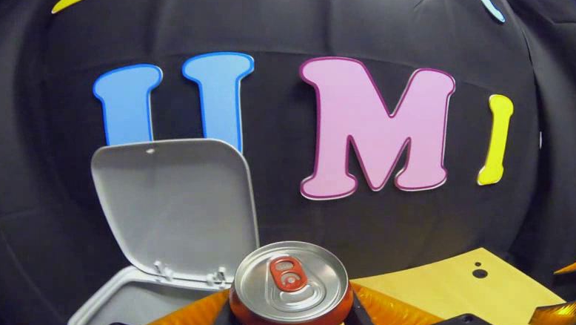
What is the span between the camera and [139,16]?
335mm

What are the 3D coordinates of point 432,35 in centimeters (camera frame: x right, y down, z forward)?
(33.8, -34.5, 40.7)

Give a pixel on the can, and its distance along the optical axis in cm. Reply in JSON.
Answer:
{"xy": [289, 300], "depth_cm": 8.8}

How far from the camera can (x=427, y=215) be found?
1.707 ft

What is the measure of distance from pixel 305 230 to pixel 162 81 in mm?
456

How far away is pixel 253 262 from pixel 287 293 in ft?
0.085

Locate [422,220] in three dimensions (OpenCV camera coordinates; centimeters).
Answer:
(34.7, 16.8, 52.4)

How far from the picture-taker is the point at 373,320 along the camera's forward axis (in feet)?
0.255

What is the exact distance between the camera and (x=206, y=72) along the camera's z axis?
38.5 cm

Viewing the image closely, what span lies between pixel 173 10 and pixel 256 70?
0.806ft

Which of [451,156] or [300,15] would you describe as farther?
[451,156]

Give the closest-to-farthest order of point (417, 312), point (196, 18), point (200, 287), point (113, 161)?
point (417, 312)
point (113, 161)
point (200, 287)
point (196, 18)

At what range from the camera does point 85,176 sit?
396 mm

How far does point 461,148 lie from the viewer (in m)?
0.474

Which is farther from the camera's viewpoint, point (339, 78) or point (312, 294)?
point (339, 78)

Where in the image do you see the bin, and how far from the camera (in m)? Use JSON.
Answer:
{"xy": [126, 304], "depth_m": 0.207}

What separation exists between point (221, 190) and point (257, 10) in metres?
0.393

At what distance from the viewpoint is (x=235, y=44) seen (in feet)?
1.248

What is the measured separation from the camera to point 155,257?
0.820ft

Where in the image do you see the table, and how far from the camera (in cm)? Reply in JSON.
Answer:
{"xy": [452, 282], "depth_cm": 48.1}
